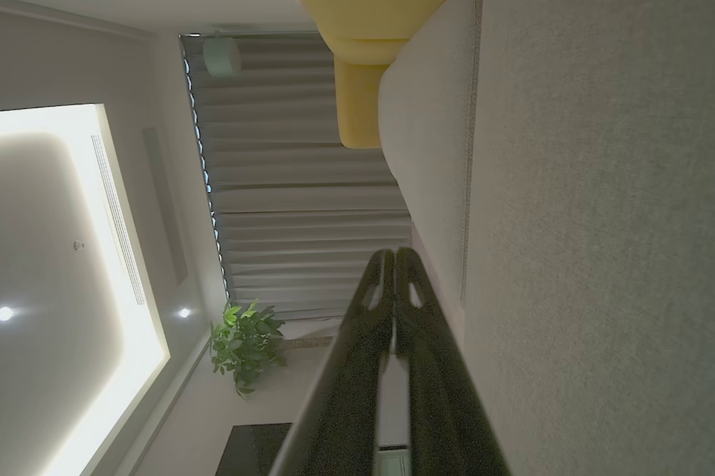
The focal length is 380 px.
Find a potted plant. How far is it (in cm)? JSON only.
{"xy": [248, 336], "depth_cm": 337.7}
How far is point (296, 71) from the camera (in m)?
3.528
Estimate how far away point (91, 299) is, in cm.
226.1
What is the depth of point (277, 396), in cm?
322.8
